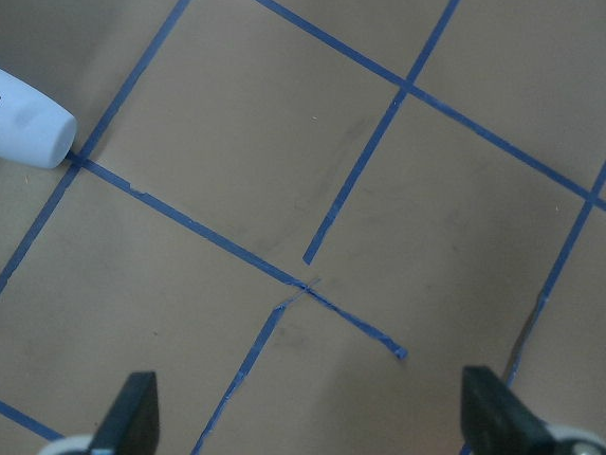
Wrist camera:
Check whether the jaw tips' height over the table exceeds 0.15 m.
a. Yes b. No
a
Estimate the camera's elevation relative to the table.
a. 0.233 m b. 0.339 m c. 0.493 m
c
